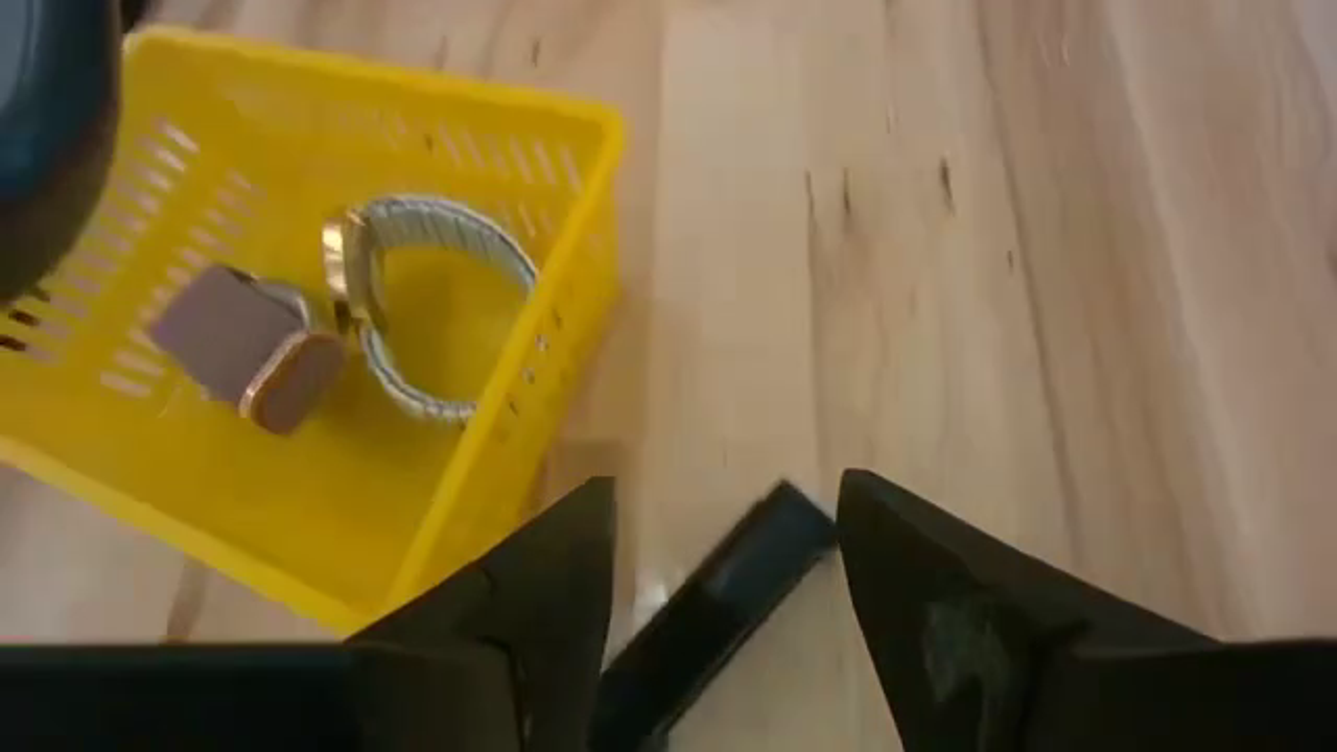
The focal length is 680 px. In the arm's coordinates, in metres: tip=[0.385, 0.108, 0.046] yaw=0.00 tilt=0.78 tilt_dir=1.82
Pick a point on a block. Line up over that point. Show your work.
Block: at (721, 596)
Spot straight below the gripper: (766, 545)
Gap right in the image ~ -0.010 m
Gap up in the image ~ -0.011 m
Image right, in the arm's axes = (cos(yaw), sin(yaw)) = (cos(0.00), sin(0.00)) = (1.000, 0.000)
Image up, in the arm's axes = (-sin(yaw), cos(yaw)) = (0.000, 1.000)
Move = gap right * image right + gap up * image up = -0.010 * (1.000, 0.000) + (-0.011) * (0.000, 1.000) = (-0.010, -0.011) m
New position = tip + move = (0.385, 0.108) + (-0.010, -0.011) = (0.375, 0.097) m
Distance to move = sqrt((-0.010)**2 + (-0.011)**2) = 0.015 m
Lined up already (within 0.02 m)? 0.015 < 0.02, so yes
